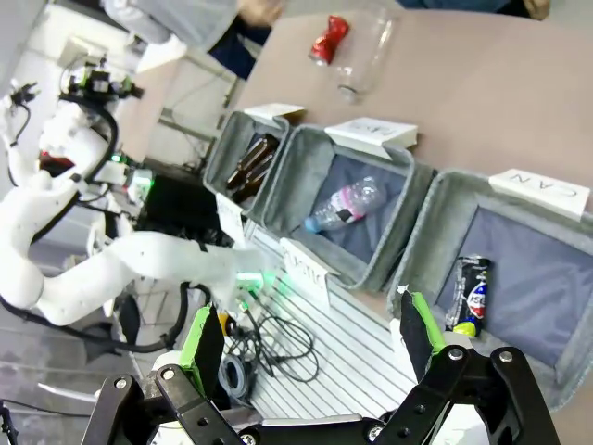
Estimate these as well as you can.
Checking: how far is the basket at [436, 199] from my camera right now? Round it. Write numbers in words.
Forty-three centimetres.
What distance separates the black can at [471, 294] from the camera? Round it. Write numbers in words.
Forty centimetres.
How far back from the lens is the spot at pixel [310, 385]? Round it. Write numbers in words.
Seventy-eight centimetres.
From where this photo was taken, how far away is the spot at pixel [258, 317]? Round it. Write numbers in words.
Ninety-four centimetres.
How do the spot at pixel [250, 125] and the spot at pixel [108, 26] compare, which is closer to the camera?
The spot at pixel [250, 125].
From this vantage point, how far off is the spot at pixel [33, 294]? Round it. Write numbers in words.
Sixty centimetres.
